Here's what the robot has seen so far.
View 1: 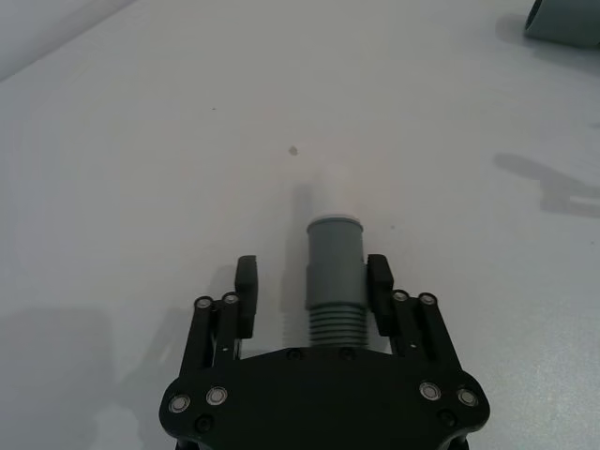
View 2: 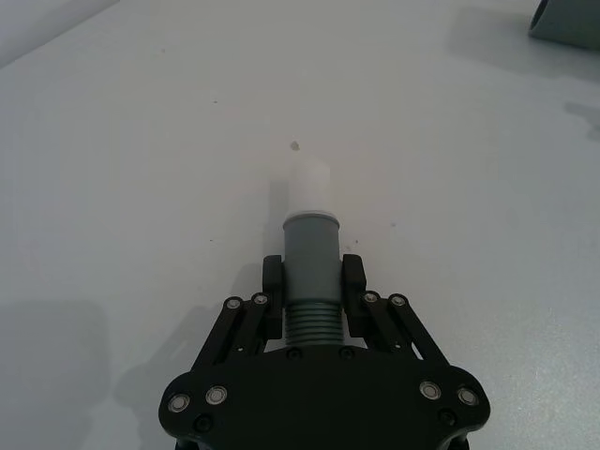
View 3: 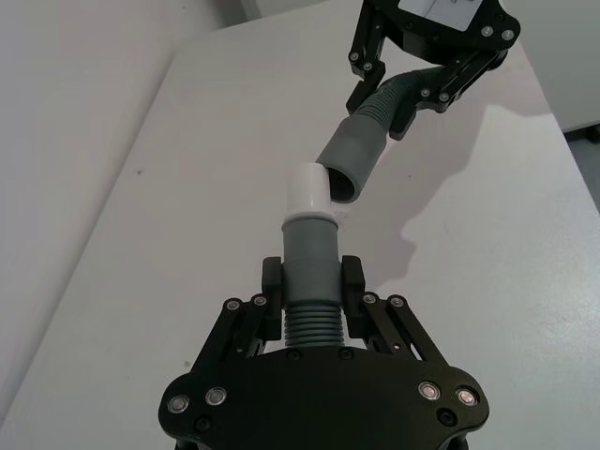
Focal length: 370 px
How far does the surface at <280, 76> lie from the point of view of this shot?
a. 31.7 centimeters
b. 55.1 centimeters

b.

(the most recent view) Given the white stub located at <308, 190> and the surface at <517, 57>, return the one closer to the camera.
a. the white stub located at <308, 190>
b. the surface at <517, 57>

a.

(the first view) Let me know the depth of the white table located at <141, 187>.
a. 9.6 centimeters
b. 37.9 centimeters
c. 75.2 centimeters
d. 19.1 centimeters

d.

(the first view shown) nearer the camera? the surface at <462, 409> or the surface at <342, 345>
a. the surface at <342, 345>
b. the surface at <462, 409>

b.

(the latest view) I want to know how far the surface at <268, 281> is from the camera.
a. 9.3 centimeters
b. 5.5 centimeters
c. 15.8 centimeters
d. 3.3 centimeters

c.

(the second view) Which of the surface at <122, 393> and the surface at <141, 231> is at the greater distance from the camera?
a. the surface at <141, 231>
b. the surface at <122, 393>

a.

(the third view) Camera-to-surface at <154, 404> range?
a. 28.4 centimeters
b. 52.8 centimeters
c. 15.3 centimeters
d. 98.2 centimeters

a.

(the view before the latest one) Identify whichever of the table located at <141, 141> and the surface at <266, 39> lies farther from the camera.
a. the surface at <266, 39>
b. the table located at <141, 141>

a.

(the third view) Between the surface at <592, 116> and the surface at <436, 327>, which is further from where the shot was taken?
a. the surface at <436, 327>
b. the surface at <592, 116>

b.

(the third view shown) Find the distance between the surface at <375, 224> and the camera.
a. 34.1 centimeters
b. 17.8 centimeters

a.

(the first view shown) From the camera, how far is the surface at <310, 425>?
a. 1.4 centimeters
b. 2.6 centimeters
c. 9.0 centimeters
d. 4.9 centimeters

c.

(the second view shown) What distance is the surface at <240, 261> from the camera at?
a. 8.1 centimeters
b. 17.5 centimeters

b.

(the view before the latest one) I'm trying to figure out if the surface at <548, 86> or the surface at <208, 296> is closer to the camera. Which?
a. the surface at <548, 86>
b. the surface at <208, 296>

b.

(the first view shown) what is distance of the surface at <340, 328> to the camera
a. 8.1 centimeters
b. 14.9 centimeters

b.

